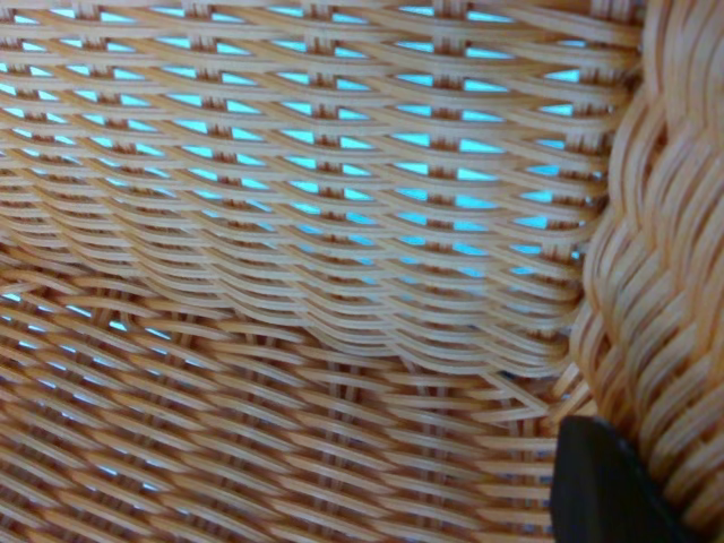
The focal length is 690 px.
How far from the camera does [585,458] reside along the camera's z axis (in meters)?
0.11

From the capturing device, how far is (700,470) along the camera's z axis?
0.10 m

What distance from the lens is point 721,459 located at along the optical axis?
0.319 ft

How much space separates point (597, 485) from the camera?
0.325ft
